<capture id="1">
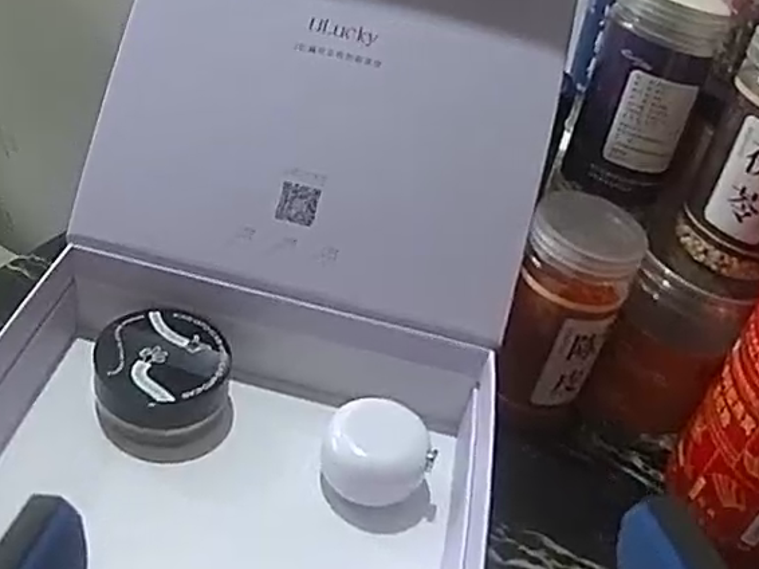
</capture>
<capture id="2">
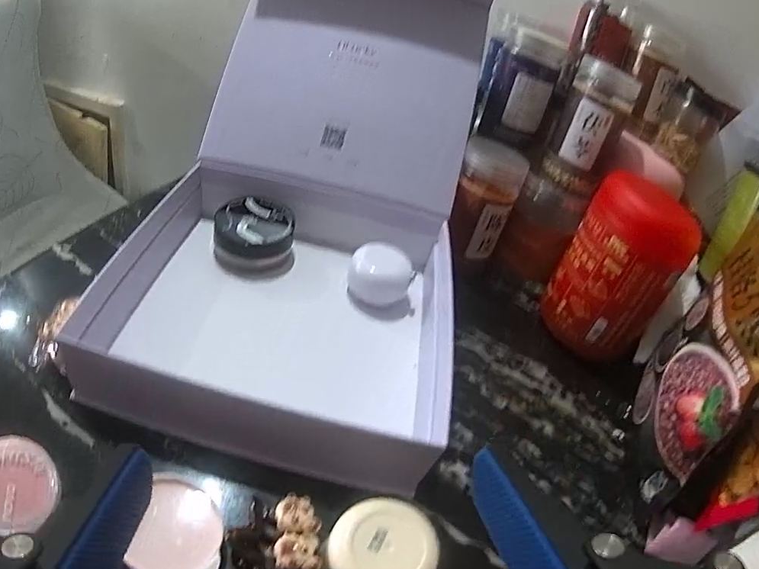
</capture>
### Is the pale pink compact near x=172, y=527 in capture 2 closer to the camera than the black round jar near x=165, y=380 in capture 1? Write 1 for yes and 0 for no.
1

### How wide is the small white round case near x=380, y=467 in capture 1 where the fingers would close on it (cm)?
around 4.8 cm

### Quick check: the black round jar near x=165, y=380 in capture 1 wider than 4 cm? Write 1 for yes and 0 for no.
1

